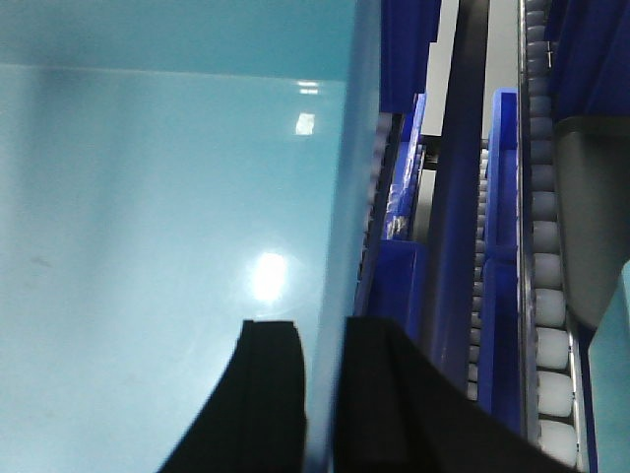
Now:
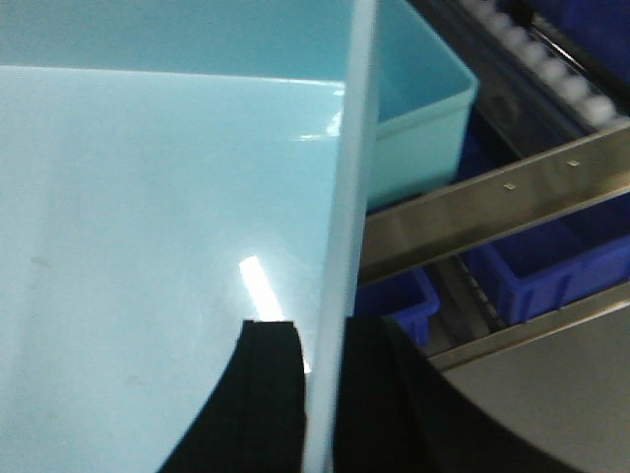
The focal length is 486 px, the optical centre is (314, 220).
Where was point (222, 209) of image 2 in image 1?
[222, 208]
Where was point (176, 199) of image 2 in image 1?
[175, 198]
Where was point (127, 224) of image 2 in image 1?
[126, 223]
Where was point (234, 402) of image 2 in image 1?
on the gripper
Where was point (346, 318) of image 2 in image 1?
on the gripper
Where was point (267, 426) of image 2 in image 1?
on the gripper
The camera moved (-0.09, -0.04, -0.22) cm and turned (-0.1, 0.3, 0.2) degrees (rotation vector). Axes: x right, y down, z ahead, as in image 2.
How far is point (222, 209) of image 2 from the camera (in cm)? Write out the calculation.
Match in image 1: (222, 208)
Lens distortion: small
With the camera's turn undone = (222, 208) rotated by (0.1, -0.3, -0.2) degrees = (219, 207)
Disparity in x = 219 - 222 = -3 px, too small to triangulate
Estimated depth ≈ 22.2 cm
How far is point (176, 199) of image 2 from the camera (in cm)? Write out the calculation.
Match in image 1: (175, 198)
Lens distortion: small
With the camera's turn undone = (175, 198) rotated by (0.1, -0.3, -0.2) degrees = (172, 198)
Disparity in x = 172 - 176 = -4 px, too small to triangulate
Estimated depth ≈ 22.3 cm
